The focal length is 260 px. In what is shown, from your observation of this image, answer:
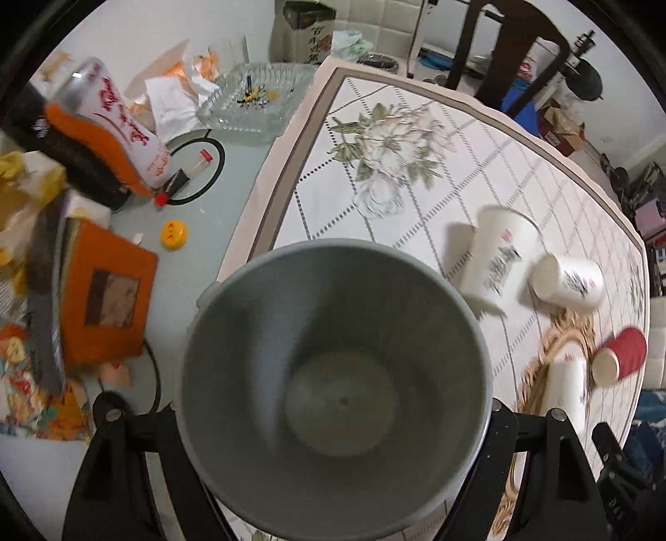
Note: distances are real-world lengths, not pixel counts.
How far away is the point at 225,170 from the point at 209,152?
0.04 meters

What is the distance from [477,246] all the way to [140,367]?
0.39 m

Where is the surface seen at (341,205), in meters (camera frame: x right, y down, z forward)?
(0.007, -0.081, 0.262)

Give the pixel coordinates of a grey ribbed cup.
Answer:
[333,391]

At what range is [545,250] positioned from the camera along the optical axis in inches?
10.47

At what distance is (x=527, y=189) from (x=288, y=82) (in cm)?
38.3

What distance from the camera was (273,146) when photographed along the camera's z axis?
0.902ft

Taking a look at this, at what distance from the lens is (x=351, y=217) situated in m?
0.26

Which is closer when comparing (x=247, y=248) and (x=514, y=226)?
(x=514, y=226)

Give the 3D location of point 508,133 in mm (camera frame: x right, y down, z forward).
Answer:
(289, -248, 299)

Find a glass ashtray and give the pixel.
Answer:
[254, 97]

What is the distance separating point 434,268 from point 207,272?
0.24m

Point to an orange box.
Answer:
[104, 295]

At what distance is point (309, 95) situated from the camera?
0.28 meters

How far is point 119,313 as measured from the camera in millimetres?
171

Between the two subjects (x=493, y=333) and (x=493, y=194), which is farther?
(x=493, y=194)

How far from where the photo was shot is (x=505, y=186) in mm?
278

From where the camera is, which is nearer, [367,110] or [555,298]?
[555,298]

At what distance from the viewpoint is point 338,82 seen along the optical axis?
0.30 m

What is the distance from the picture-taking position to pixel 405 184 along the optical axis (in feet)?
0.88
